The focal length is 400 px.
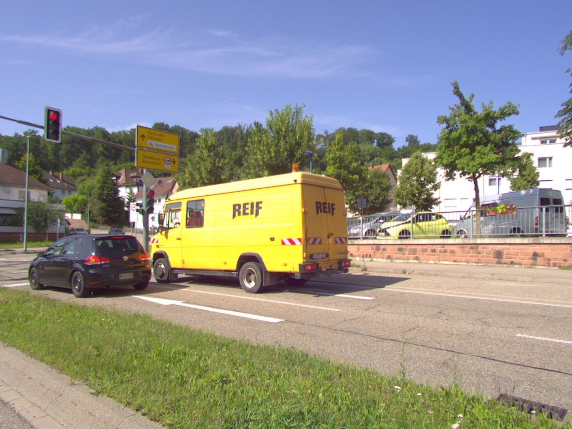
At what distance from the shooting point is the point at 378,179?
170ft

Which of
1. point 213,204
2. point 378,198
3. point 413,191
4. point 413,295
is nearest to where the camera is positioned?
point 413,295

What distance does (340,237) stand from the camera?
9.92 m

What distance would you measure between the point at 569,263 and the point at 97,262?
13.6m

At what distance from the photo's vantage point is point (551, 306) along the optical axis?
7487 millimetres

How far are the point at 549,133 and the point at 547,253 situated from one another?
47.2 meters

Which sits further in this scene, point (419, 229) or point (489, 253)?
point (419, 229)

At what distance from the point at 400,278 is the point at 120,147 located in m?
13.7

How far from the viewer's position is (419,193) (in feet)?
129

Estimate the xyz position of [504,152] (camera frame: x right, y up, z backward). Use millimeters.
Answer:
(8865, 2455, -16229)

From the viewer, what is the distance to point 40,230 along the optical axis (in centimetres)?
4924

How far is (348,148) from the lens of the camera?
27.5m

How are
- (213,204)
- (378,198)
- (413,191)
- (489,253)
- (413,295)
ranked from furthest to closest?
(378,198)
(413,191)
(489,253)
(213,204)
(413,295)

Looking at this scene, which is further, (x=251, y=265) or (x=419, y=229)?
(x=419, y=229)

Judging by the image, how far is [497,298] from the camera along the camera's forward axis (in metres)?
8.57

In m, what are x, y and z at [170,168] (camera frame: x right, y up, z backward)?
(-5.73, 2.22, -20.31)

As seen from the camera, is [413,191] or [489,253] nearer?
[489,253]

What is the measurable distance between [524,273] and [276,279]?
7425 millimetres

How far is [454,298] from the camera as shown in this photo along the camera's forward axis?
860cm

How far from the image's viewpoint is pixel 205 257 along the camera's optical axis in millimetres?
10723

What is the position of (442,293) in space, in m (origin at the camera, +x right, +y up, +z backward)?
(3.67, -1.80, -9.35)

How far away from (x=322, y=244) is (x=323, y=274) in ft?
2.35

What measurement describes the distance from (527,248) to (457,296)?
241 inches
